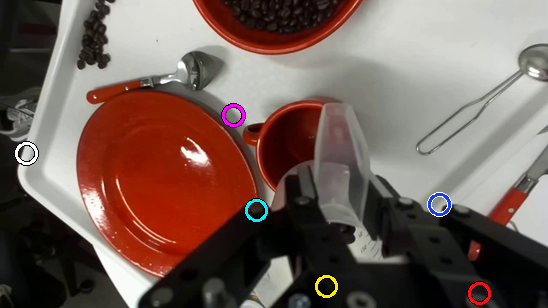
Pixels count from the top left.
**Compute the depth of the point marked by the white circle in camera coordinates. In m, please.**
About 0.432 m.

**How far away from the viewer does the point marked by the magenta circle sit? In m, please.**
About 0.356 m.

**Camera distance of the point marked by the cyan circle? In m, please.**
About 0.119 m.

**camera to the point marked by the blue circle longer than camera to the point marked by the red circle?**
Yes.

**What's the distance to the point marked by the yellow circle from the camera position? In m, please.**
About 0.077 m.

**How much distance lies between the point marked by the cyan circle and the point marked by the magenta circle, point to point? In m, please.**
About 0.248 m.

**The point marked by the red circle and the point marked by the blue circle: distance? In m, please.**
About 0.261 m.

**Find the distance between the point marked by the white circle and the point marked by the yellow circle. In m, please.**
About 0.501 m.

